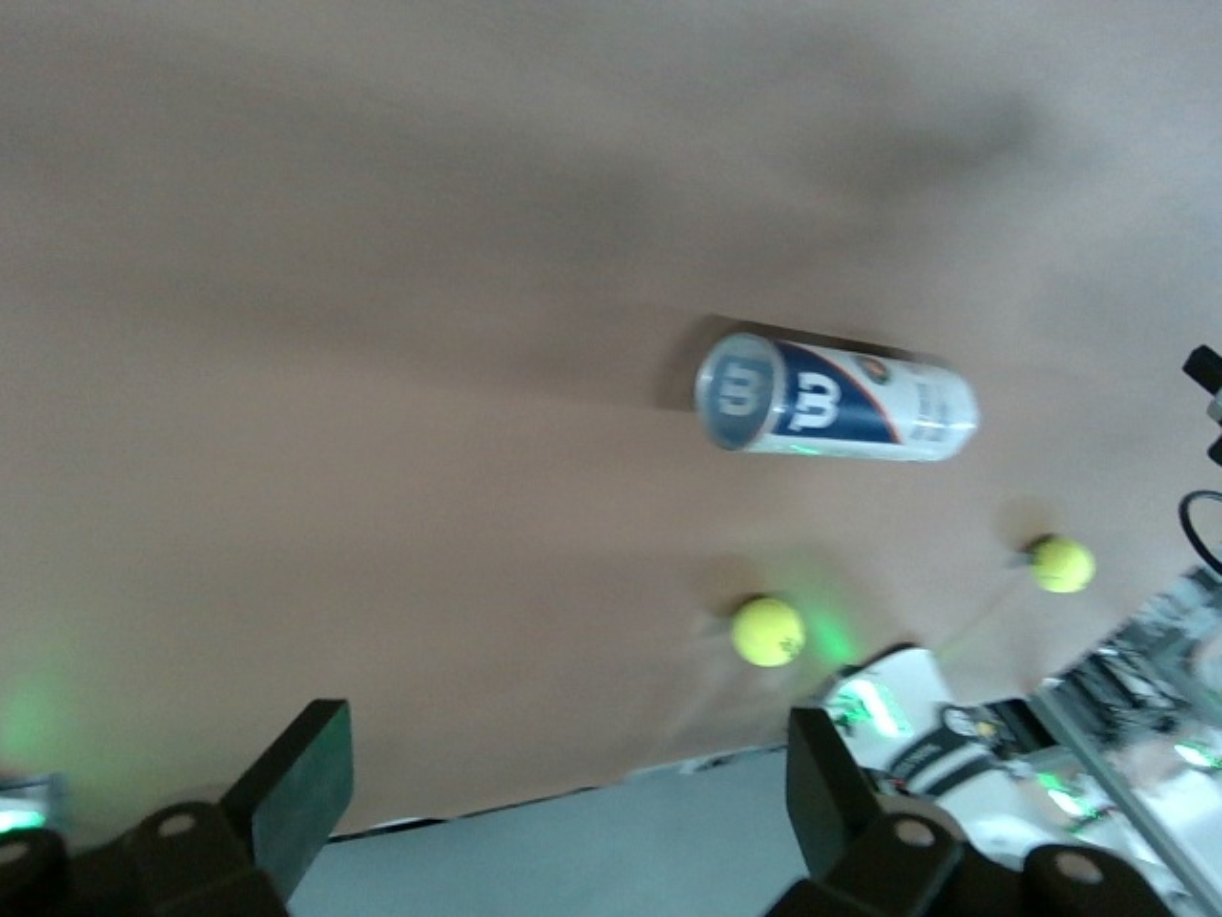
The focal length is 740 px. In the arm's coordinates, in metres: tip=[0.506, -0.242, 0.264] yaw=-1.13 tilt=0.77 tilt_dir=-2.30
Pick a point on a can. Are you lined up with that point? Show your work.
Can: at (837, 398)
Where the gripper would land if it went straight down: (380, 222)
Error right in the picture ≈ 0.243 m
Error up in the picture ≈ -0.143 m
Picture right, in the arm's axes = (cos(yaw), sin(yaw)) = (cos(-1.13), sin(-1.13)) = (0.427, -0.904)
Picture up, in the arm's axes = (-sin(yaw), cos(yaw)) = (0.904, 0.427)
Move = error right × picture right + error up × picture up = 0.243 × (0.427, -0.904) + (-0.143) × (0.904, 0.427) = (-0.026, -0.281) m
New position = tip + move = (0.506, -0.242) + (-0.026, -0.281) = (0.480, -0.523) m
Distance to move = √((-0.026)² + (-0.281)²) = 0.282 m
Lined up (within 0.02 m)? 0.282 ≥ 0.02, so no
